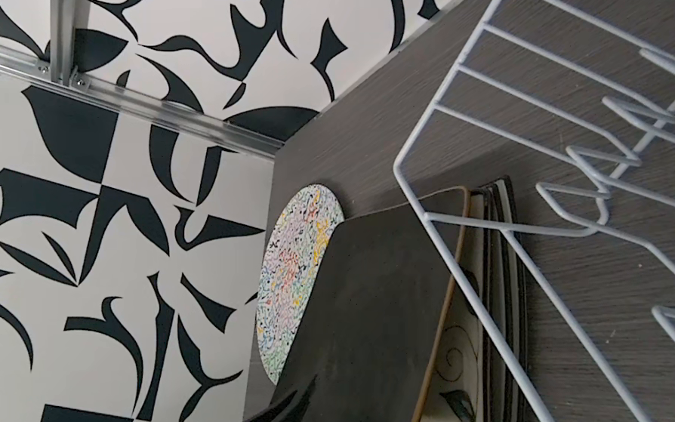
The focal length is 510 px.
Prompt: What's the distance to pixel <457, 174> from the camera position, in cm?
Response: 48.7cm

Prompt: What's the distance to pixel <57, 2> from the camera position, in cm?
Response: 58.0cm

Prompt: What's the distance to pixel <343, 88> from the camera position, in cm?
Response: 77.5cm

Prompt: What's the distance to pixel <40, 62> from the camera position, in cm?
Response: 74.7cm

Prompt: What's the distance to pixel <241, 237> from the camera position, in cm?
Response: 90.7cm

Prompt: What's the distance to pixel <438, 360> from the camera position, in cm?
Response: 40.5cm

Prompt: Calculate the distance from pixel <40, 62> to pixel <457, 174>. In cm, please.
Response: 67.7cm

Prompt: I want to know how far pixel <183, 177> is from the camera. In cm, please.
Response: 87.1cm

